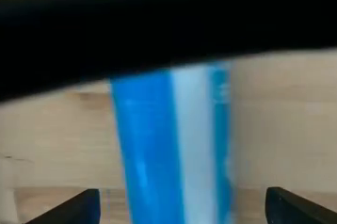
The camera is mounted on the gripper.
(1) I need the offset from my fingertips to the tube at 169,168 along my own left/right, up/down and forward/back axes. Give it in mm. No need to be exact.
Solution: 5 mm left, 5 mm up, 22 mm forward
